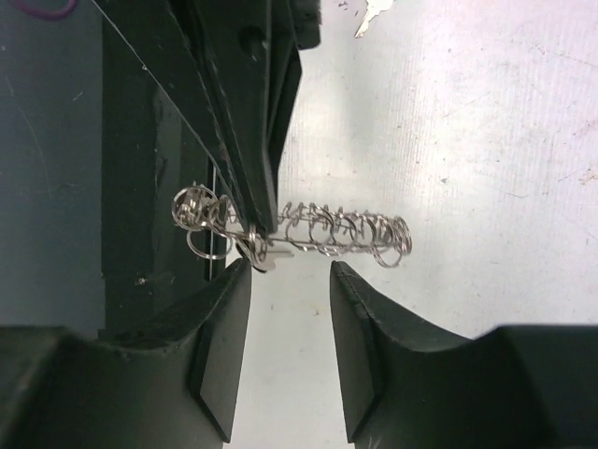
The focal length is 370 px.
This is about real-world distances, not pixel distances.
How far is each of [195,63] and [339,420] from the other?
40.9 cm

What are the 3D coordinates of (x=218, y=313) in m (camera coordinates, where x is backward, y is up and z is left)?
(-0.090, -0.022, 0.019)

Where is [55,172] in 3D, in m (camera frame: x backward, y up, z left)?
(-0.444, 0.062, 0.294)

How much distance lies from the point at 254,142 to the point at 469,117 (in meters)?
0.297

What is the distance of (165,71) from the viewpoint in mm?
110

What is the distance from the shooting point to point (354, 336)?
9.1cm

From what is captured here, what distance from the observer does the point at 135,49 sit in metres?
0.105

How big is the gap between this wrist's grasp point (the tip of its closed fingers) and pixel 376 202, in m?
0.246

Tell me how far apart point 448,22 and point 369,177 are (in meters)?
0.163

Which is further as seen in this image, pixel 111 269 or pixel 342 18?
pixel 111 269

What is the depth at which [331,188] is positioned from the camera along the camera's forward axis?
384 mm

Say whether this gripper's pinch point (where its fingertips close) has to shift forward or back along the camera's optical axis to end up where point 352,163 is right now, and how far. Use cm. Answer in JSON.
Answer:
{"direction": "forward", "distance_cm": 22.8}

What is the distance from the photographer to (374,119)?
369mm

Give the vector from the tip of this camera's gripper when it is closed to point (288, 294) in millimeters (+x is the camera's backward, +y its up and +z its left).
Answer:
(-256, -59, 7)

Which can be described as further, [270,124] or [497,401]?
[270,124]

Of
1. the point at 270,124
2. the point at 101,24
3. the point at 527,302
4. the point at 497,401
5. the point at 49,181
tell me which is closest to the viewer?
the point at 497,401

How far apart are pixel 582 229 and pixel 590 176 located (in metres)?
0.050

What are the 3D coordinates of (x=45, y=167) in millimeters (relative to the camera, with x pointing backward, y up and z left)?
(-446, 68, 309)

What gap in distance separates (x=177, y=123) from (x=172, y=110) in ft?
0.047

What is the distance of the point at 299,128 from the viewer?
0.384 m

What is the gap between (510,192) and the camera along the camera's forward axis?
0.352 metres

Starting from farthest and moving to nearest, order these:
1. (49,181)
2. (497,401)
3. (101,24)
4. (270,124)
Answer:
(49,181), (101,24), (270,124), (497,401)

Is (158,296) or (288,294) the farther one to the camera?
(158,296)

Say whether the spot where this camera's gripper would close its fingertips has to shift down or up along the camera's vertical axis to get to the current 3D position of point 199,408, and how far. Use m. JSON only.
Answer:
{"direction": "down", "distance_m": 0.018}

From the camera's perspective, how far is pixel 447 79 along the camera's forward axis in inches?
13.88

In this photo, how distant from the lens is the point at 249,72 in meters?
0.111

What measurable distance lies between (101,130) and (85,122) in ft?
0.077
